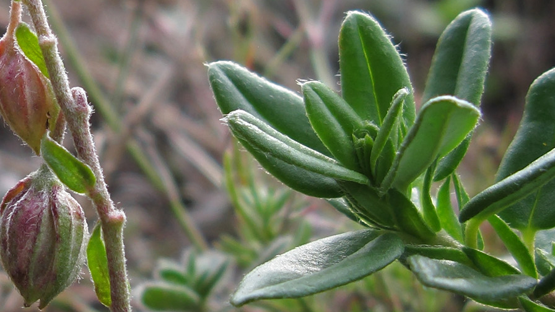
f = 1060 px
How far off is the red-tinged capsule @ (41, 236) from the green leaf @ (319, 265)? A rough figure will do. Don't use digits.

Two centimetres.

